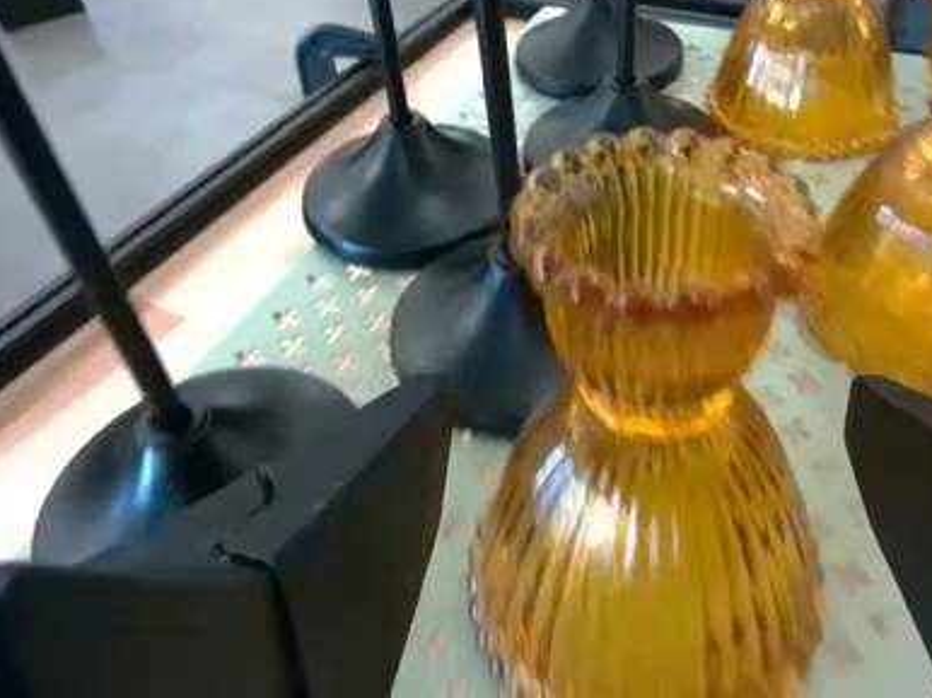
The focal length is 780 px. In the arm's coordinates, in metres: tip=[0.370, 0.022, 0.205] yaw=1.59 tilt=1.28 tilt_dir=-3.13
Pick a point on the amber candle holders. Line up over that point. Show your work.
Amber candle holders: pixel (645, 431)
Where the gripper would land: (652, 413)
Error right in the picture ≈ -0.002 m
Error up in the picture ≈ -0.005 m
Picture right, in the arm's axes = (cos(yaw), sin(yaw)) = (cos(1.59), sin(1.59)) = (-0.019, 1.000)
Picture up, in the arm's axes = (-sin(yaw), cos(yaw)) = (-1.000, -0.019)
Move = error right × picture right + error up × picture up = -0.002 × (-0.019, 1.000) + (-0.005) × (-1.000, -0.019) = (0.005, -0.002) m
Goal = tip + move = (0.370, 0.022) + (0.005, -0.002) = (0.375, 0.020) m
Distance to move = √(0.005² + (-0.002)²) = 0.005 m
Lined up already (within 0.02 m)? 0.005 < 0.02, so yes
